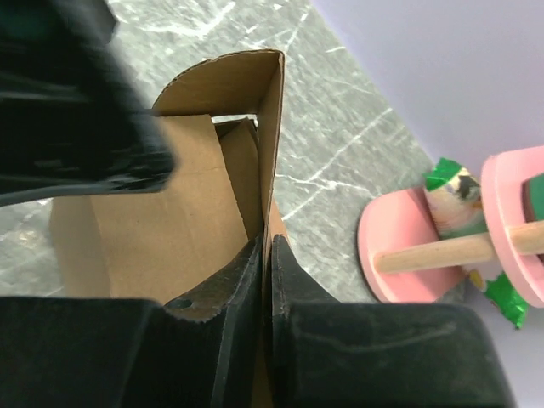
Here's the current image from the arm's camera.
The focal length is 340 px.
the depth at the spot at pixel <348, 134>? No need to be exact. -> The depth is 54cm.
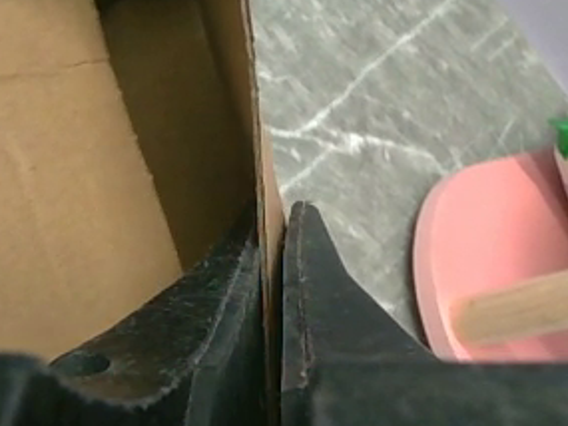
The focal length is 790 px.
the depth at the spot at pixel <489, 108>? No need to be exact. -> The depth is 62cm.
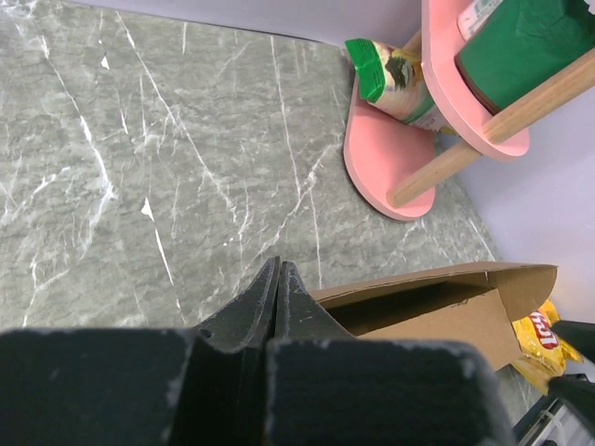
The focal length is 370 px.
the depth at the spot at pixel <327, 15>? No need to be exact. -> The depth is 64cm.
